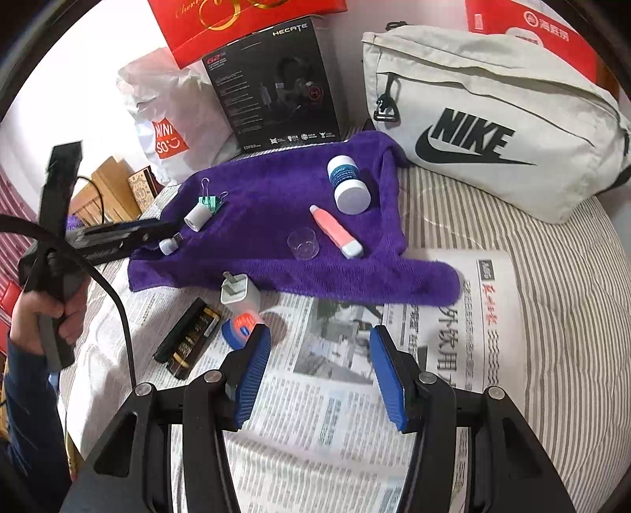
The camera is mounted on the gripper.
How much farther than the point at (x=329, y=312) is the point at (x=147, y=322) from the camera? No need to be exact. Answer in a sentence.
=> From the viewpoint, the point at (x=147, y=322) is farther than the point at (x=329, y=312) by approximately 4 centimetres.
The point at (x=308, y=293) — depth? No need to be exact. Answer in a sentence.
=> The photo places the point at (x=308, y=293) at a depth of 21 centimetres.
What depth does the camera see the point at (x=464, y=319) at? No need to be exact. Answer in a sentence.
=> The depth of the point at (x=464, y=319) is 16 centimetres.
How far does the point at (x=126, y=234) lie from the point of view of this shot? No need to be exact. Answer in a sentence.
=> The point at (x=126, y=234) sits 16 centimetres from the camera.
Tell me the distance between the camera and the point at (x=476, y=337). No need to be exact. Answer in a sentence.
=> Measured from the camera, the point at (x=476, y=337) is 15 centimetres away.
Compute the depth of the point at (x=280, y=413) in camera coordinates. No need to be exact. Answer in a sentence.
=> Seen from the camera, the point at (x=280, y=413) lies at a depth of 15 centimetres.
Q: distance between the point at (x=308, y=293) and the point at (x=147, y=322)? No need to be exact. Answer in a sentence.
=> The estimated distance from the point at (x=147, y=322) to the point at (x=308, y=293) is 21 centimetres.
